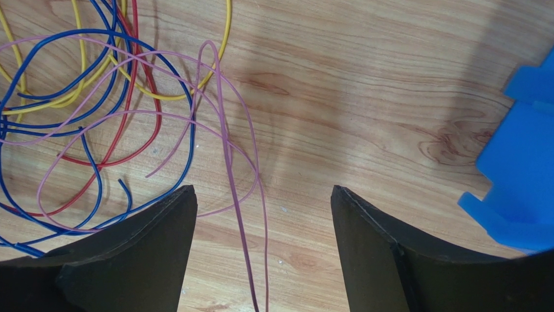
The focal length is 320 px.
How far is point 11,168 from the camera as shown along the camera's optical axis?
0.18 meters

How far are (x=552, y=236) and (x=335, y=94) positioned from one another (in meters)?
0.11

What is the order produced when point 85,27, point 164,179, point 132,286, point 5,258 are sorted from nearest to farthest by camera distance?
point 132,286
point 85,27
point 164,179
point 5,258

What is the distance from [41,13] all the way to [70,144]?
6.9cm

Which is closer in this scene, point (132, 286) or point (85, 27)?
point (132, 286)

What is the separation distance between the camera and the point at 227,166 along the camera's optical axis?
0.18m

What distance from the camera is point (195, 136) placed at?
6.99 inches

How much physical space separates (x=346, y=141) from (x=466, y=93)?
67 millimetres

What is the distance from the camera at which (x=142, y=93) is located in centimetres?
16.9

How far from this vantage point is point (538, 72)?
0.491 feet

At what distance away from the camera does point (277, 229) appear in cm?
20.0

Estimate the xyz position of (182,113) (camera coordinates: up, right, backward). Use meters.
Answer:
(0.023, -0.053, -0.173)

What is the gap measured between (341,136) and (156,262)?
12.0 centimetres

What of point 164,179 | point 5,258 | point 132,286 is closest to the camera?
point 132,286

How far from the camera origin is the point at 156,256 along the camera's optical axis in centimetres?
9.4

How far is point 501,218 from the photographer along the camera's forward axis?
14.0cm

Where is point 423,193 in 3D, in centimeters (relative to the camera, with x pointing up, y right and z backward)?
(-2.2, 8.8, -19.2)

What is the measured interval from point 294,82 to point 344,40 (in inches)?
1.29

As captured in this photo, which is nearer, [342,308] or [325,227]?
[325,227]

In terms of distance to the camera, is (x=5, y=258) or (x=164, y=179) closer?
(x=164, y=179)

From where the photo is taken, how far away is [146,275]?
86 millimetres

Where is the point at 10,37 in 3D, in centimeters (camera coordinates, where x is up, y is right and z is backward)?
(6.2, -13.9, -15.7)
